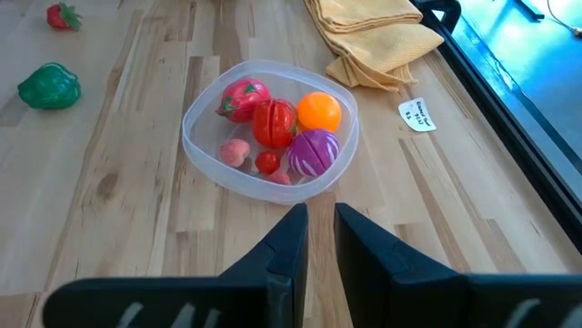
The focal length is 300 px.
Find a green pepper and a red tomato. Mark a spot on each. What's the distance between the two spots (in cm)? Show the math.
Green pepper: pixel (49, 90), depth ≈ 33.7 cm
Red tomato: pixel (267, 162), depth ≈ 31.8 cm
Gap in the image plane ≈ 26.8 cm
Depth gap = 33.7 - 31.8 = 1.9 cm
Total distance = √(gap in the image plane² + depth gap²) = √(26.8² + 1.9²) = 26.9 cm
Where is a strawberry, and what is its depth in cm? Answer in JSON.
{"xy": [64, 18], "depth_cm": 44.6}
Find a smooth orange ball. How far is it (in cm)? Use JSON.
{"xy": [318, 107], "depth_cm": 33.3}
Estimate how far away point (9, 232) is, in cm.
26.8
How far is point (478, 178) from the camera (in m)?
0.350
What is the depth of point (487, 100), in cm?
41.7
